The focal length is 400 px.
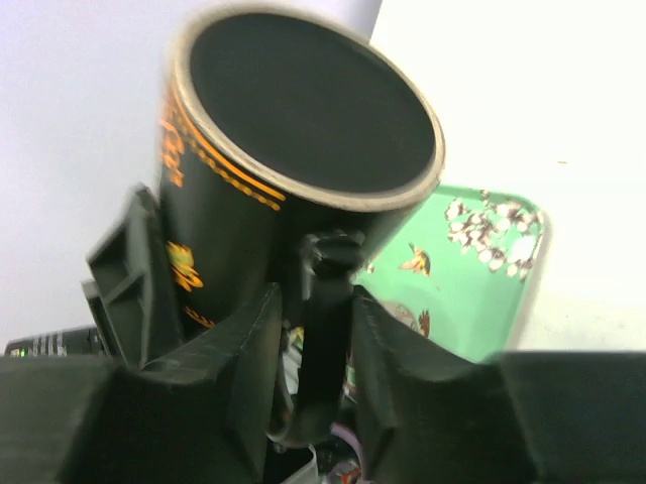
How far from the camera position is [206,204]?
0.380 feet

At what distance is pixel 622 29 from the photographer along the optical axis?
42.1cm

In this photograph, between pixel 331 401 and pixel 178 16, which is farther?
pixel 178 16

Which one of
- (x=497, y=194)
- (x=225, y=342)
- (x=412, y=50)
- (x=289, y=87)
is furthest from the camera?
(x=412, y=50)

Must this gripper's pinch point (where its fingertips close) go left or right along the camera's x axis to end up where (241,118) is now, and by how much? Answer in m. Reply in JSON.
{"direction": "left", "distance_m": 0.018}

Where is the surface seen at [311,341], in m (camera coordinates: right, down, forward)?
(-0.003, 0.029, 0.114)

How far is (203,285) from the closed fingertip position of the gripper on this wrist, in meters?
0.041

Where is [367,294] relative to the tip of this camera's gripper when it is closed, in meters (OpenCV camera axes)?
(0.018, -0.002, -0.023)

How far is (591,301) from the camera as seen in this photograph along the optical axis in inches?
15.35

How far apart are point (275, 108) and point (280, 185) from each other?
0.025 m

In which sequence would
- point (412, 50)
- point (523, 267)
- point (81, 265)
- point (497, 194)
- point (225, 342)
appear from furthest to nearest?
1. point (412, 50)
2. point (81, 265)
3. point (497, 194)
4. point (523, 267)
5. point (225, 342)

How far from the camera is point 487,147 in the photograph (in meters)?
0.509

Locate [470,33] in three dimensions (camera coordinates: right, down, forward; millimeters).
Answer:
(215, -298, 565)

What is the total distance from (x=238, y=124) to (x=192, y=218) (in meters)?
0.038

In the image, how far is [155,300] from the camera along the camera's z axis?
161mm

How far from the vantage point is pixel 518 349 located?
43.1 cm

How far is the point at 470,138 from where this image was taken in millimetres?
530

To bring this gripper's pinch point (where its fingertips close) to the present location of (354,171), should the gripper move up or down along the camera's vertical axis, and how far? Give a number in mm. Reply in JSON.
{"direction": "up", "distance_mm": 38}

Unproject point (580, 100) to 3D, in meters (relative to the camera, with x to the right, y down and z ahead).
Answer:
(0.289, -0.156, 0.436)

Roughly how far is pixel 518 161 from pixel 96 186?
556 millimetres

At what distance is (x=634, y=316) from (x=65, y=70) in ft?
2.269

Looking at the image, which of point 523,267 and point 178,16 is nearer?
point 523,267

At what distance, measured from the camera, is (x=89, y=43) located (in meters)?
0.508

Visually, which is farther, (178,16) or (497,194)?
(178,16)

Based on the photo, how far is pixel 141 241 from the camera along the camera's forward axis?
15.4 centimetres

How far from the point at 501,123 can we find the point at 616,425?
540 millimetres

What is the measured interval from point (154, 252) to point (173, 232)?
1.4 centimetres
